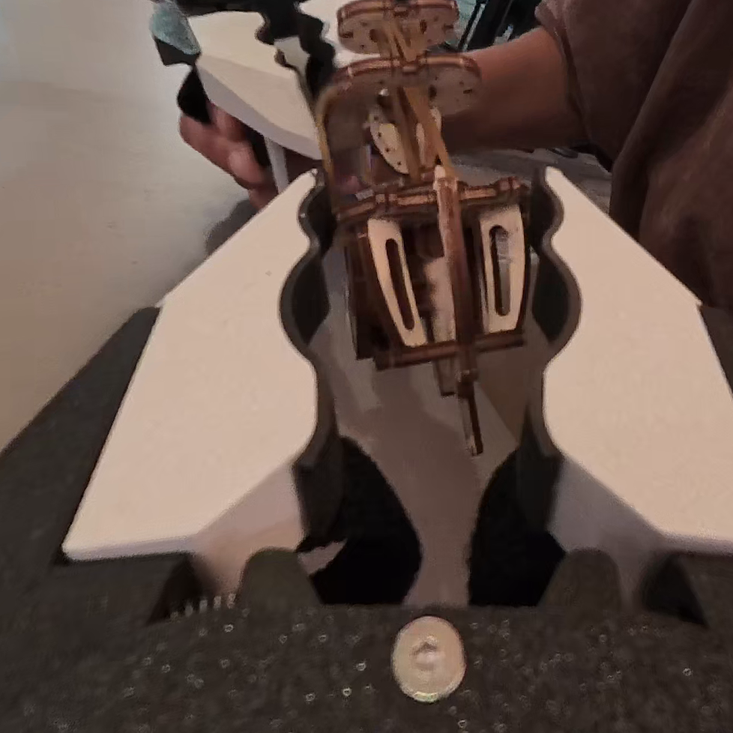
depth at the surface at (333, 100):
13.1 centimeters
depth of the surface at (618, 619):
5.6 centimeters
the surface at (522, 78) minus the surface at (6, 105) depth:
7.1 centimeters
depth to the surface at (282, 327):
9.2 centimeters
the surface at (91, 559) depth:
7.0 centimeters
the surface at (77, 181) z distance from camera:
27.8 centimeters
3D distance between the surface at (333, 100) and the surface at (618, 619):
11.6 centimeters
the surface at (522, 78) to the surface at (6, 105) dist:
29.9 centimeters
